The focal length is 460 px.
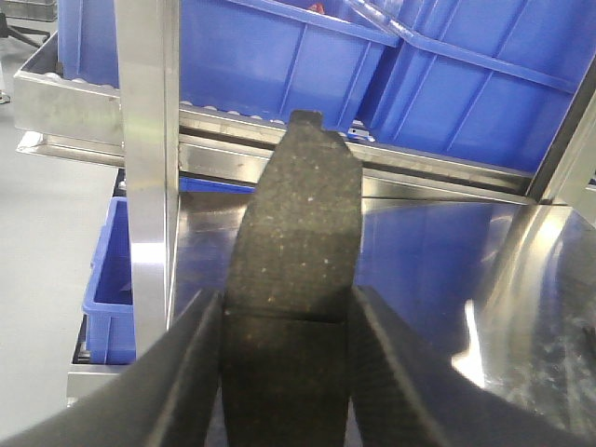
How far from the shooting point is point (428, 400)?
0.225ft

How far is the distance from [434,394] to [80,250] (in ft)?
5.749

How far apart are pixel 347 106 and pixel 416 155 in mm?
132

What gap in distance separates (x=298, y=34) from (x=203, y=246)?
333 mm

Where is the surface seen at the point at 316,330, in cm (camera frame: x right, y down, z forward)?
(0.7, 3.2, 11.5)

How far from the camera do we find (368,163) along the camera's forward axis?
70.0 centimetres

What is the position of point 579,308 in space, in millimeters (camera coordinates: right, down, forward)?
(334, 123, 534)

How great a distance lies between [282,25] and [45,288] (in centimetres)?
123.7

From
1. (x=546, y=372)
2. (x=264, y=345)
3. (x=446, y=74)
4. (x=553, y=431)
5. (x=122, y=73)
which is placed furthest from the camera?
(x=446, y=74)

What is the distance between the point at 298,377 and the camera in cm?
11.5

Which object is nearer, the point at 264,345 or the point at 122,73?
the point at 264,345

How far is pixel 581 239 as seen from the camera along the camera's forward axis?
0.666m

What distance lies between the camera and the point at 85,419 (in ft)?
0.209

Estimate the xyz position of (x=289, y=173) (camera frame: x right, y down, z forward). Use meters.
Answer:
(0.000, -0.007, 0.119)

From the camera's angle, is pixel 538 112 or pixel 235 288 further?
pixel 538 112

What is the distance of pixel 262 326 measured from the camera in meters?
0.115

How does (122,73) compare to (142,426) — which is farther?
(122,73)

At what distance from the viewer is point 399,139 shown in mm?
740

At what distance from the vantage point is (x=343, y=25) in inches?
25.44

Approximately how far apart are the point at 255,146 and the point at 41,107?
0.266 meters

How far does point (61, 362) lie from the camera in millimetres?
1262

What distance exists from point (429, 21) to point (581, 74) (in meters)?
0.269

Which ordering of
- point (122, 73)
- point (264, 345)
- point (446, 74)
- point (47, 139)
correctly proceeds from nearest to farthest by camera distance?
point (264, 345), point (122, 73), point (47, 139), point (446, 74)
